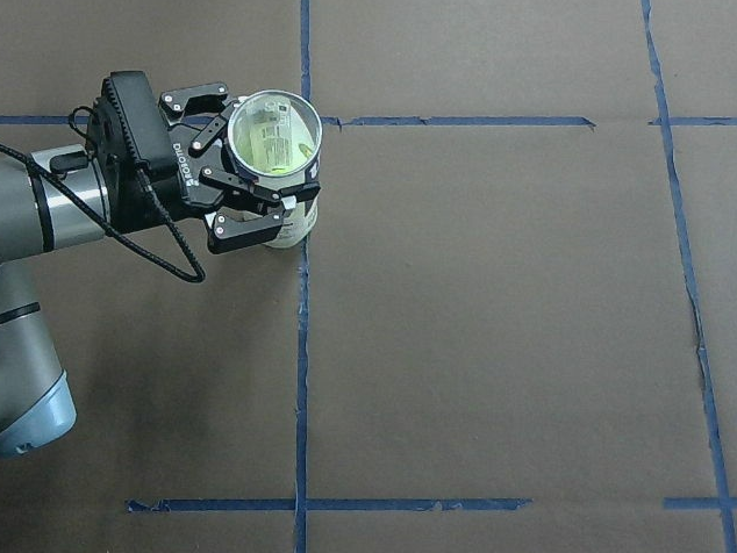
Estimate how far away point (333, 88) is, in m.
0.911
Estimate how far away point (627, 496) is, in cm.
76.3
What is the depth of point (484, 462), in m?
0.770
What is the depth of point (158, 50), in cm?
93.1
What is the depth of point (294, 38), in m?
0.935
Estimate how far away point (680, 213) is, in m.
0.859
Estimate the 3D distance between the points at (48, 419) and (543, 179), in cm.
54.8
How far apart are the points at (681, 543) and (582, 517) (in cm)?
9.0
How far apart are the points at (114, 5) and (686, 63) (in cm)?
66.1
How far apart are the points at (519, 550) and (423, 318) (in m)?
0.230
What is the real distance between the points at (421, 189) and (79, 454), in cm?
43.2
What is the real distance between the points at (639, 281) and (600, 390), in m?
0.123
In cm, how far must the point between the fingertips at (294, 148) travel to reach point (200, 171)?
9.3
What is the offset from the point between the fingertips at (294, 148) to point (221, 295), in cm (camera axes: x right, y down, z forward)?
-7.9, 13.9, 12.6
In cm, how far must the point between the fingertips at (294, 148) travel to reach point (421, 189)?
21.3
